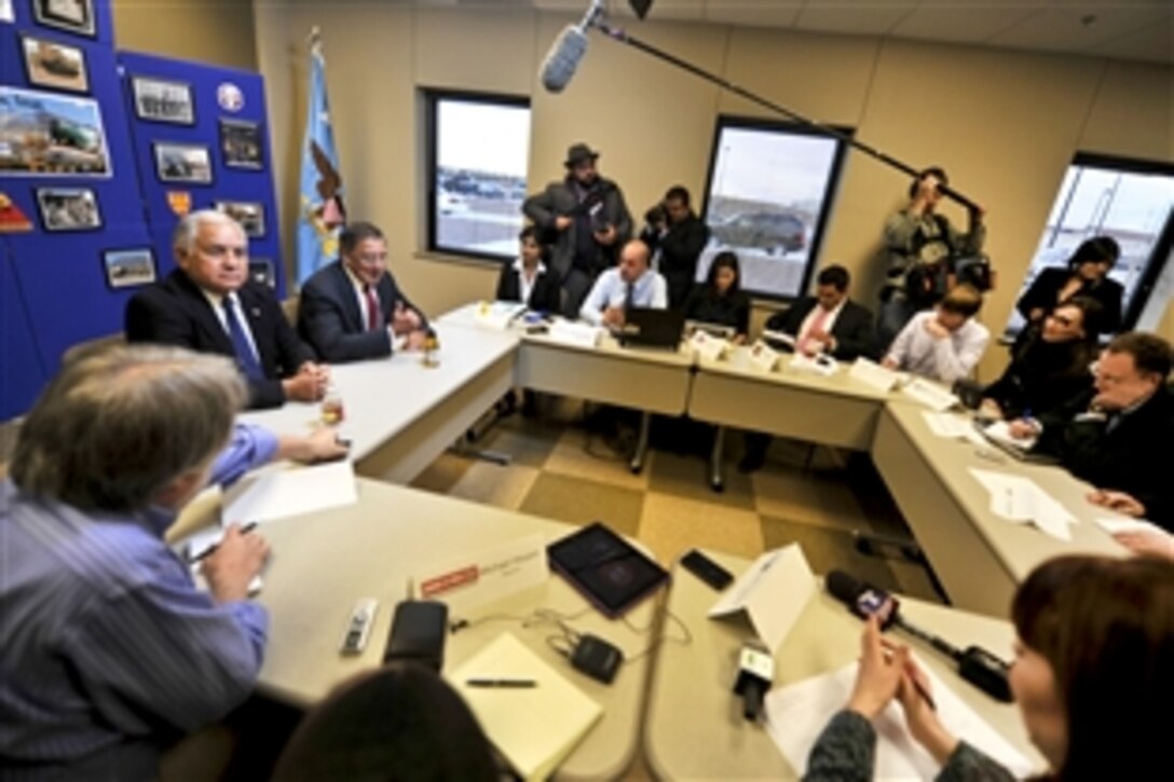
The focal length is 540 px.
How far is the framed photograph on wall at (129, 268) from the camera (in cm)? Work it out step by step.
Opposite edges: (105, 268), (155, 268)
True size across the line of sight ≈ 27.1 cm
Apparent size = 155 − 105 = 50 px
Depth = focal length × true size / apparent size = 540 × 27.1 / 50 = 292.7 cm
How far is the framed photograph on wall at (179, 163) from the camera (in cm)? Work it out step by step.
Opposite edges: (155, 161), (211, 164)
True size across the line of sight ≈ 32.7 cm
Apparent size = √((211 − 155)² + (164 − 161)²) = 56 px
Depth = focal length × true size / apparent size = 540 × 32.7 / 56 = 315.3 cm
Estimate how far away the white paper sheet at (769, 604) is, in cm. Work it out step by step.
Opposite edges: (708, 616), (800, 545)
True size across the line of sight ≈ 23.4 cm
Apparent size = √((800 − 708)² + (616 − 545)²) = 116 px
Depth = focal length × true size / apparent size = 540 × 23.4 / 116 = 108.9 cm
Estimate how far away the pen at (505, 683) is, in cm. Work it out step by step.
Opposite edges: (464, 683), (537, 684)
True size across the line of sight ≈ 11.8 cm
Apparent size = √((537 − 464)² + (684 − 683)²) = 73 px
Depth = focal length × true size / apparent size = 540 × 11.8 / 73 = 87.3 cm
